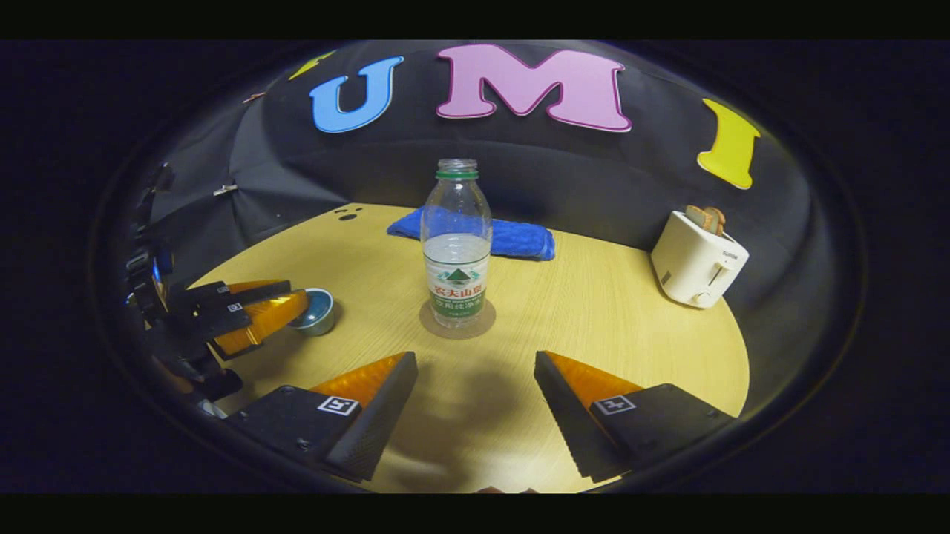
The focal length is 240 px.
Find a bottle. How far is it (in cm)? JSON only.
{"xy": [456, 213], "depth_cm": 17.6}
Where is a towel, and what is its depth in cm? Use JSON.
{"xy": [522, 239], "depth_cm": 42.2}
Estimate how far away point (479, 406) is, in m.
0.197
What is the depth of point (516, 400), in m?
0.203
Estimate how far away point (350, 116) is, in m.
0.393
